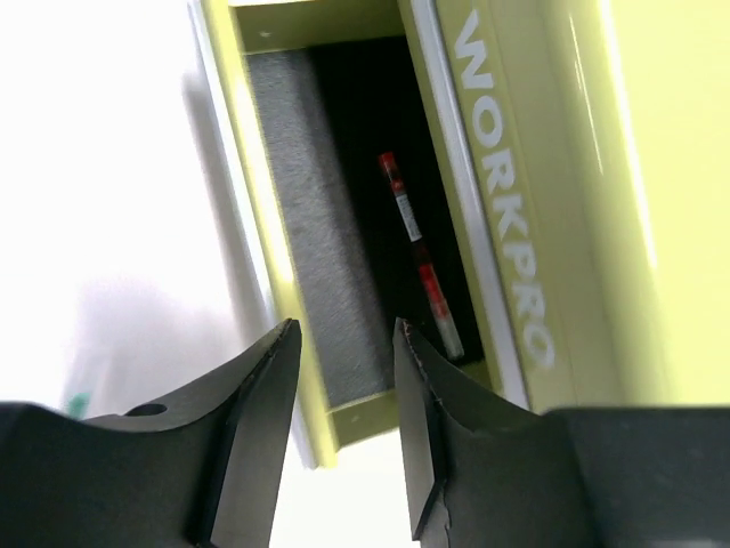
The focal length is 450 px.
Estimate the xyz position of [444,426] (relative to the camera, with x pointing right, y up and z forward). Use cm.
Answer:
(1.2, -2.3, 6.9)

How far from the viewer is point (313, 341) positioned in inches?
11.51

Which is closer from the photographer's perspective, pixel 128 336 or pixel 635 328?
pixel 635 328

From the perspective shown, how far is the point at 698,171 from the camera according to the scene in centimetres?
12.8

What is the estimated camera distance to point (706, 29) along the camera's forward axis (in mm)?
126

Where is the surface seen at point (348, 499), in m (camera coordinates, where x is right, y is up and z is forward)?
(-0.012, -0.158, 0.321)

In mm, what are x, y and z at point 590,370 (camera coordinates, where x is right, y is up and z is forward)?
(75, -30, 149)

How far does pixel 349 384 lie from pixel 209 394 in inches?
8.53

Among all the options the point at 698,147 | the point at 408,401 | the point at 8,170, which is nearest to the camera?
the point at 408,401

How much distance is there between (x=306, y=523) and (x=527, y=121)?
0.29 m

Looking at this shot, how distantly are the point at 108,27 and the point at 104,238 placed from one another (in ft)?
0.40

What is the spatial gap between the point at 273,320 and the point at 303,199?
9.4 cm

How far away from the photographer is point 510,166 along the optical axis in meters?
0.15

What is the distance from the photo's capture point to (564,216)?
139 mm

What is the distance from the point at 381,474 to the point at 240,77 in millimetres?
276

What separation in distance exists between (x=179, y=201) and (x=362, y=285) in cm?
12.6

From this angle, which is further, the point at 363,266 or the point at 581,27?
the point at 363,266

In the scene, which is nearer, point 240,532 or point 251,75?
point 240,532

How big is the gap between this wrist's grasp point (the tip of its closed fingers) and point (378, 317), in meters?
0.15

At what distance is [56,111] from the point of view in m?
0.25

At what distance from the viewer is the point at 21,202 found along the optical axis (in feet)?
0.82

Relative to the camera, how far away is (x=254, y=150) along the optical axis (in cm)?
21.1

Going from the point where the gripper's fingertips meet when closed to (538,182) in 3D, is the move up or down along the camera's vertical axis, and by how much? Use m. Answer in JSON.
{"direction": "up", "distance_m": 0.049}

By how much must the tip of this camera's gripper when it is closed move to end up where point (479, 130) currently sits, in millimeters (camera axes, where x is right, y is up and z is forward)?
(48, 72, 15)

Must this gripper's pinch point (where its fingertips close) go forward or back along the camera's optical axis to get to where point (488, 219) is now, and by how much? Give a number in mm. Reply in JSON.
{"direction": "forward", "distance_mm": 30}

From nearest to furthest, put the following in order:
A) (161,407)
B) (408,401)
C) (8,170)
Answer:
1. (161,407)
2. (408,401)
3. (8,170)

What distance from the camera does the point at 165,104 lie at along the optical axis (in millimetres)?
270
